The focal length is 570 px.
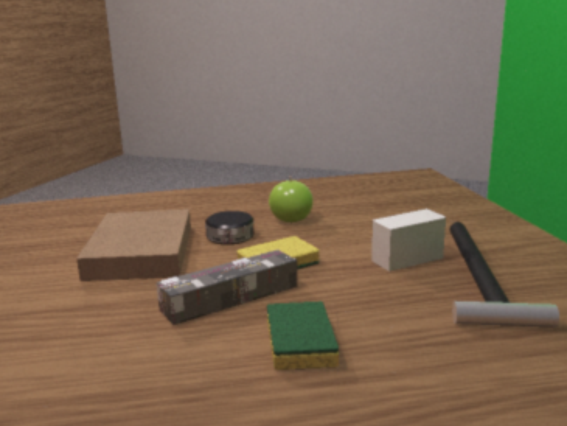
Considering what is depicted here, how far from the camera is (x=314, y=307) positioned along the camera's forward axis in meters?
0.707

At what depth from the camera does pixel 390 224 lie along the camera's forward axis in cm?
85.1

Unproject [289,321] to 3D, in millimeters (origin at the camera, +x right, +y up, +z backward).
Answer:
(6, -127, -675)

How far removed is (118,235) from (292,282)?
0.305 meters

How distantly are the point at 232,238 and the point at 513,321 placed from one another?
0.444m

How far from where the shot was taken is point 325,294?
2.595ft

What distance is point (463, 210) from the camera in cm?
110.1

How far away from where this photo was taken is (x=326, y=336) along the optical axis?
2.109 feet

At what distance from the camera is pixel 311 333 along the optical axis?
2.129 ft

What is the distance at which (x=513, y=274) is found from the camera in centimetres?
84.3

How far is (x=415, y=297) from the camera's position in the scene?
780 millimetres

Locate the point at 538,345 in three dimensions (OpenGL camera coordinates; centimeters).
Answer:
(28.0, -14.8, -67.0)

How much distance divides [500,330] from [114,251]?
53.6 centimetres

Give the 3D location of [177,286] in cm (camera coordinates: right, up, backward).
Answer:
(-13.6, -9.5, -72.4)

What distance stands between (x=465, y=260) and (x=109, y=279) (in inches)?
20.57

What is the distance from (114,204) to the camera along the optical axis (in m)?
1.194
